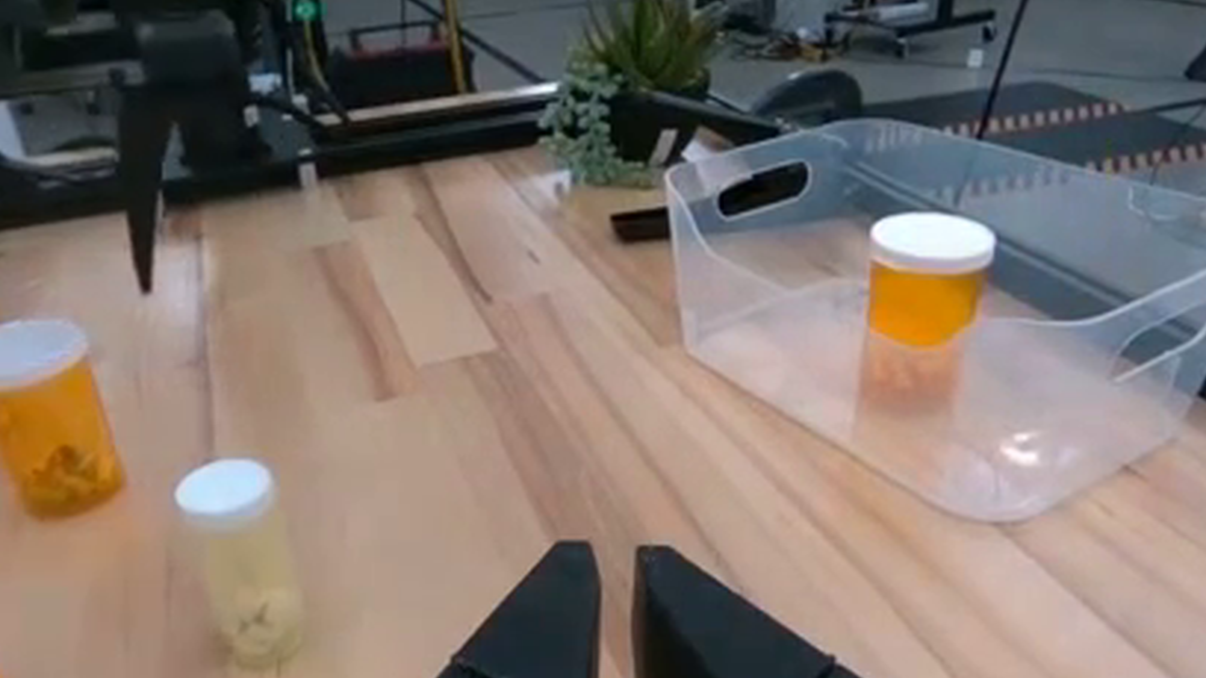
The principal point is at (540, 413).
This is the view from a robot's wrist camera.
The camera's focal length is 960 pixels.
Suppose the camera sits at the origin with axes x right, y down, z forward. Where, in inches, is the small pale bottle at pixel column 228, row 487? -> [-3.5, 0.8, 10.9]
